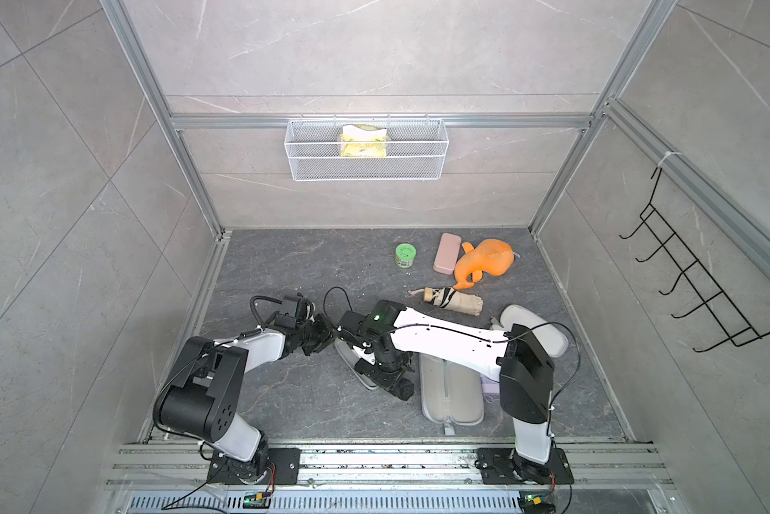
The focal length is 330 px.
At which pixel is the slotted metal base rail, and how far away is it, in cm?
(307, 478), 73.9 cm
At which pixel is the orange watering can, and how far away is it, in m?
(495, 256), 1.056 m
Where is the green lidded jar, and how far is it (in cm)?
(405, 253), 110.2 cm
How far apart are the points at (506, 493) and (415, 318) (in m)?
0.489
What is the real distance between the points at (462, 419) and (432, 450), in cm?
10.2
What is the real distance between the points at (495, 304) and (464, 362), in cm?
57.6
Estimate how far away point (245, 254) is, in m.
1.163
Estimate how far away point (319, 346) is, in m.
0.850
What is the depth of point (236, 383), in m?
0.483
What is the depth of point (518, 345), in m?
0.517
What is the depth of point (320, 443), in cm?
80.2
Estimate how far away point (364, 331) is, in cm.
59.0
